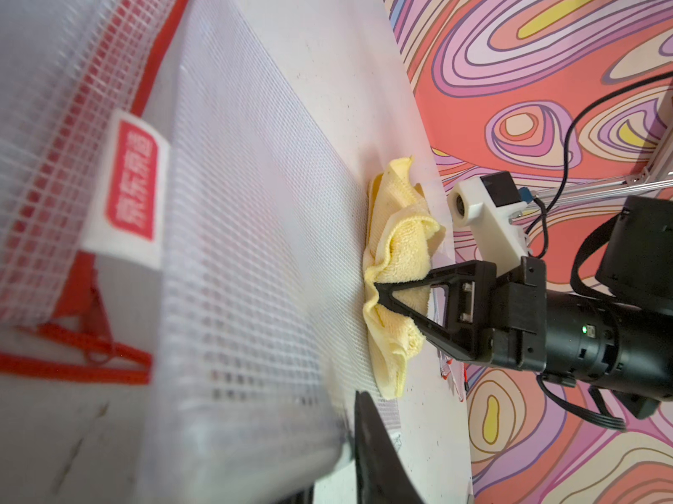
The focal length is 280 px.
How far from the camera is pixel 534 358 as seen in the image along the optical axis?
16.7 cm

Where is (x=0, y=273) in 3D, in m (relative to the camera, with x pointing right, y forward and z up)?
(-0.070, 0.058, -0.004)

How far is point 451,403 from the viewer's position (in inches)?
18.76

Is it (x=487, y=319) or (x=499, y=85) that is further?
(x=499, y=85)

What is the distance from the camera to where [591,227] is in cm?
71.1

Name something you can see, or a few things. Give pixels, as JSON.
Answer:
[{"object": "red label", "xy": [131, 183]}]

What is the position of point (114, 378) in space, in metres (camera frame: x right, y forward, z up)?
(-0.058, 0.074, -0.031)

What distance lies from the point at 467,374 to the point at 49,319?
2.685ft

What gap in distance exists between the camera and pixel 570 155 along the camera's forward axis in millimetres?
665

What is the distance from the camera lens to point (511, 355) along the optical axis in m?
0.170

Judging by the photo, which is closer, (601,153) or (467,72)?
(467,72)

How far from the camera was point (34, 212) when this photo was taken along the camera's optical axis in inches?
2.43

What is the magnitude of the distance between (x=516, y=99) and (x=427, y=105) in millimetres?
168

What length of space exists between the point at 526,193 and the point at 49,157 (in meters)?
0.274

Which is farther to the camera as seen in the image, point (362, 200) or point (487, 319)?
point (362, 200)

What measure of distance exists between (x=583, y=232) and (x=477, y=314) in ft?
2.449

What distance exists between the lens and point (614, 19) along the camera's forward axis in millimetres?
431

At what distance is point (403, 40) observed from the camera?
18.36 inches
